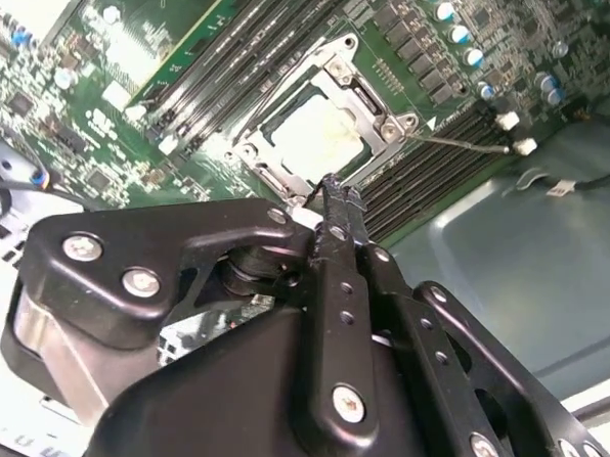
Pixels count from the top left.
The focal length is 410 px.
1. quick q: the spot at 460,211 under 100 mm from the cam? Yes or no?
No.
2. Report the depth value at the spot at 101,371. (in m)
About 0.063 m.
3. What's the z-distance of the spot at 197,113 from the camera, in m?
Approximately 0.231 m.
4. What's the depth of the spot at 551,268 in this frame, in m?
0.185 m from the camera.
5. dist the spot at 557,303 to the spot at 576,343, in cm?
~2.1 cm
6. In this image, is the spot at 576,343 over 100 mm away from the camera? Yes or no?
Yes.
